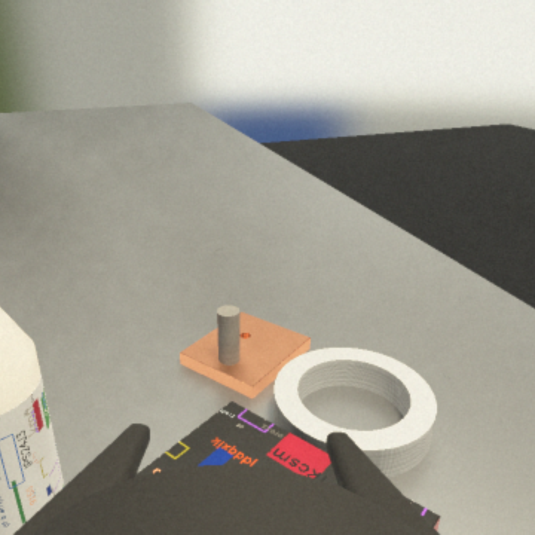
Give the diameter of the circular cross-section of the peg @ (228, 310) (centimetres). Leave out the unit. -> 1.7
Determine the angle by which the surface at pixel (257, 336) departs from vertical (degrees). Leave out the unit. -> 89
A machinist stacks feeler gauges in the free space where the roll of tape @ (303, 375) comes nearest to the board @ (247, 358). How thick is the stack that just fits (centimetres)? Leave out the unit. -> 1.4
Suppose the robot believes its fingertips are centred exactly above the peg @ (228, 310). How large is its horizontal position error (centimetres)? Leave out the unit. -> 22.6
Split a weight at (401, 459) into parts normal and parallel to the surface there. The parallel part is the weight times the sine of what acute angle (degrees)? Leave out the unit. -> 90
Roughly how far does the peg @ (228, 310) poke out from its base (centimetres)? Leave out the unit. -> 4.4
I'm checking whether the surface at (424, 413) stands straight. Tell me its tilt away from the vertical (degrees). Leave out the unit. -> 90
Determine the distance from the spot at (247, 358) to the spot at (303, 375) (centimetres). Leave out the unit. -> 5.5
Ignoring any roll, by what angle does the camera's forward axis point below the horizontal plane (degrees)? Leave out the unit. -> 25
